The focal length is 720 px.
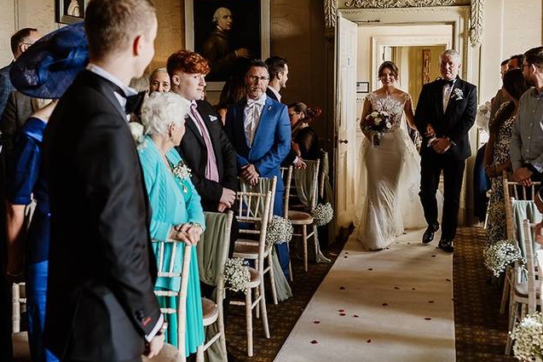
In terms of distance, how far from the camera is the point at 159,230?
317 centimetres

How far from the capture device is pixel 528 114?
16.4 feet

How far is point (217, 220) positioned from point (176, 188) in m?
0.48

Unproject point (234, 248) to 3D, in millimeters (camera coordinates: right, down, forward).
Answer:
(-247, 451, 4873)

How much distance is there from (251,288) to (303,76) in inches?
180

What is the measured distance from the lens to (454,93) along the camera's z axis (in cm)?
713

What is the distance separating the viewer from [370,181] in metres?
7.38

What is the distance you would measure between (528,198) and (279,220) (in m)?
1.69

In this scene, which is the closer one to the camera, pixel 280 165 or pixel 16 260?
pixel 16 260

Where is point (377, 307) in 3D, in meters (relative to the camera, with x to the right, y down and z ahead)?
(0.78, 0.94, 5.44)

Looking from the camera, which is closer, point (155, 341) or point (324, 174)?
point (155, 341)

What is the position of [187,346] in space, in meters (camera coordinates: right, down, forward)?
(-0.38, 0.76, 3.34)

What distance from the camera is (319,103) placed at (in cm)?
866

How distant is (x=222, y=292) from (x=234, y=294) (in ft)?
4.18

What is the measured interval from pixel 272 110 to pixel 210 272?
206 centimetres

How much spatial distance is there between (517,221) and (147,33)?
283 centimetres

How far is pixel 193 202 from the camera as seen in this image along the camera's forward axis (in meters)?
3.43

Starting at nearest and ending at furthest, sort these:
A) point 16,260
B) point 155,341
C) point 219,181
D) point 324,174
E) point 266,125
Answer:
point 155,341 → point 16,260 → point 219,181 → point 266,125 → point 324,174

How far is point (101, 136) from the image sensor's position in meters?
1.84

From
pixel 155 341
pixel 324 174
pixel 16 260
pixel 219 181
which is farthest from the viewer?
pixel 324 174

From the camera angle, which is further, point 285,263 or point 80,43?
point 285,263

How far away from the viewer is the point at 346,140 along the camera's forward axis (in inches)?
316

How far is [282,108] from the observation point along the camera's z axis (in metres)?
5.64
